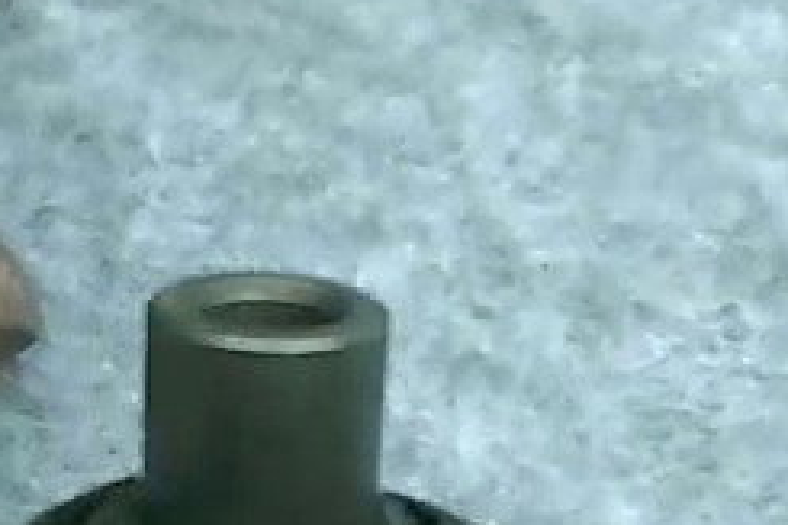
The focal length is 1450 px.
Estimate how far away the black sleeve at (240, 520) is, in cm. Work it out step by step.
Physical span ≈ 1.8 cm
Edge pixels: (147, 519), (382, 524)
Span in pixels = √((382 - 147)² + (524 - 519)²) = 235 px
Distance = focal length · physical span / span in pixels = 1450 · 1.8 / 235 = 11.1 cm
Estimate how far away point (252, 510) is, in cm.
10.7
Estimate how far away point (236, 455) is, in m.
0.106
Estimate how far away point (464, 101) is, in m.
0.152
